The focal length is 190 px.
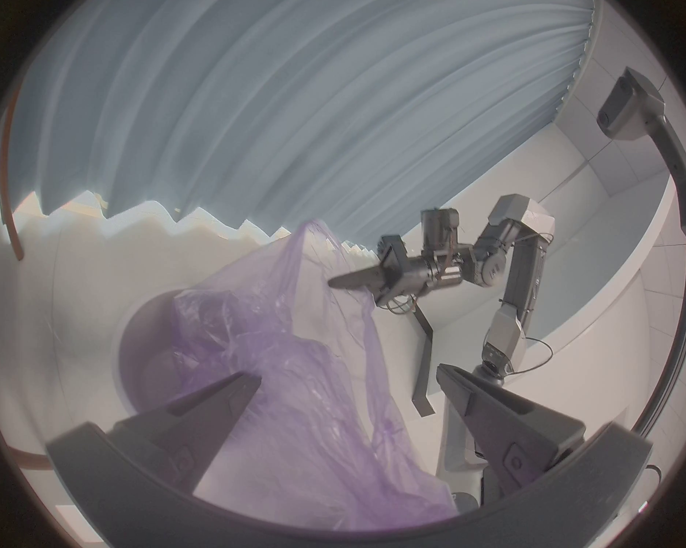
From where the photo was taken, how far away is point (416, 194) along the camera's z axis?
1.19 meters

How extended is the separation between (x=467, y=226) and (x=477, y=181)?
466mm

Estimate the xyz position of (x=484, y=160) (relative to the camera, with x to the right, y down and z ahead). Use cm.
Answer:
(118.2, -95.5, 120.1)

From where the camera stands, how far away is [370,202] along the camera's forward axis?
101.3 cm

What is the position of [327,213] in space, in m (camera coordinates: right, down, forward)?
(-0.078, -0.296, 0.903)

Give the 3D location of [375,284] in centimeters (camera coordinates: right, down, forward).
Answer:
(4.5, 1.4, 26.0)

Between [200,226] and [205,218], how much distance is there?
0.04m

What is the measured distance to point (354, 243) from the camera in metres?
1.40

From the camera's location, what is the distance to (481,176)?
1465mm

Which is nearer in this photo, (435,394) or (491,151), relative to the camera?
(435,394)

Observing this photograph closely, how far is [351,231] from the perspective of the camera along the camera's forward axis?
1213 millimetres

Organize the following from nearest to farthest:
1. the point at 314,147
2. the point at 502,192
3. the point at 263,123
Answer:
the point at 263,123, the point at 314,147, the point at 502,192

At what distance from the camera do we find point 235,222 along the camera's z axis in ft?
2.02

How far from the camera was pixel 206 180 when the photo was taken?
46.6 centimetres

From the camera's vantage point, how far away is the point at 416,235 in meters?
1.81

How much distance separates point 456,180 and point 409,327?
50.80 inches

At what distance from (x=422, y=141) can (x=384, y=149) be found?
8.51 inches

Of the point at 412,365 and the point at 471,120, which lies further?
the point at 412,365

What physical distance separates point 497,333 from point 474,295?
1633mm

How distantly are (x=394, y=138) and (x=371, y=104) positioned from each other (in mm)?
221

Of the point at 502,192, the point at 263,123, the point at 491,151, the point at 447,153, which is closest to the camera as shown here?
the point at 263,123

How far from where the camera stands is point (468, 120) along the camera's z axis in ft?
2.29

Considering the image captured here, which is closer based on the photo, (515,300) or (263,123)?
(515,300)
